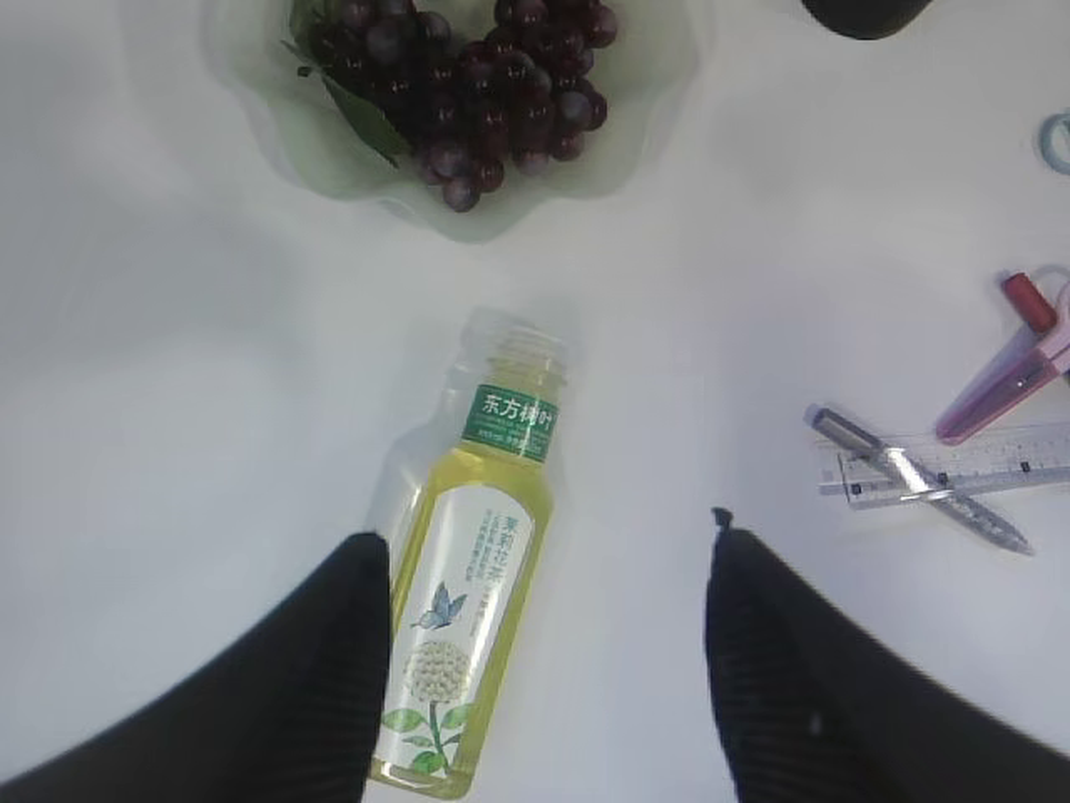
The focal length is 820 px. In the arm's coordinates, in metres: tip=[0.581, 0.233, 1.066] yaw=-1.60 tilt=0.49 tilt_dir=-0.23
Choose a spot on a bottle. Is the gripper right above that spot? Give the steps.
Bottle: pixel (470, 556)
Going straight down, the gripper lands at: (485, 510)
Gap right in the picture: about -0.006 m
Gap up in the picture: about -0.019 m
Picture right, in the arm's axes = (cos(yaw), sin(yaw)) = (cos(-1.60), sin(-1.60)) = (-0.029, -1.000)
Picture up, in the arm's axes = (-sin(yaw), cos(yaw)) = (1.000, -0.029)
Move = gap right * picture right + gap up * picture up = -0.006 * (-0.029, -1.000) + (-0.019) * (1.000, -0.029) = (-0.019, 0.007) m
Goal = tip + move = (0.581, 0.233) + (-0.019, 0.007) = (0.562, 0.240) m
Distance to move = sqrt((-0.019)^2 + 0.007^2) = 0.02025 m
Lined up (within 0.02 m)? 0.02025 >= 0.02, so no
